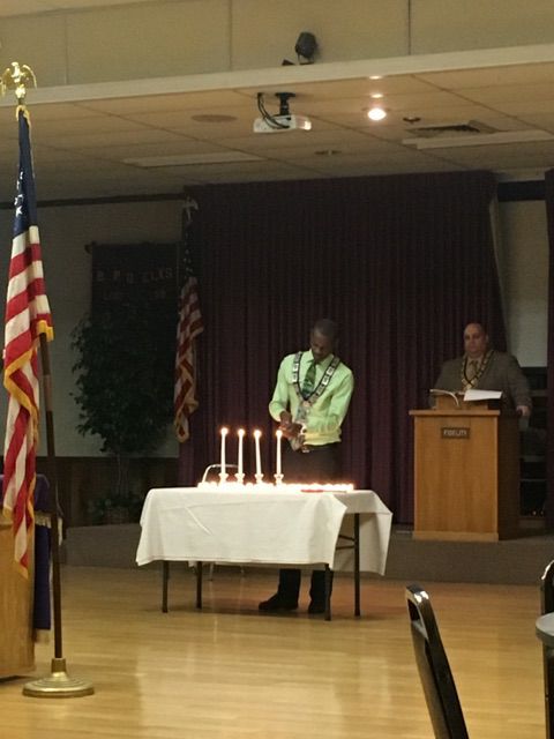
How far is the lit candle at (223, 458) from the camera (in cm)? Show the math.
Opposite edges: (224, 426), (223, 483)
Real size ≈ 33.7 cm
Apparent size = √((224 − 223)² + (483 − 426)²) = 57 px
Focal length ≈ 1560 px
Depth = focal length × real size ÷ apparent size = 1560 × 33.7 ÷ 57 = 922.3 cm
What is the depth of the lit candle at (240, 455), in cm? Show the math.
Opposite edges: (240, 428), (240, 483)
Real size ≈ 32.2 cm
Apparent size = 483 − 428 = 55 px
Depth = focal length × real size ÷ apparent size = 1560 × 32.2 ÷ 55 = 913.3 cm
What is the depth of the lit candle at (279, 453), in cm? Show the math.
Opposite edges: (279, 428), (278, 478)
Real size ≈ 29.7 cm
Apparent size = √((279 − 278)² + (478 − 428)²) = 50 px
Depth = focal length × real size ÷ apparent size = 1560 × 29.7 ÷ 50 = 926.6 cm
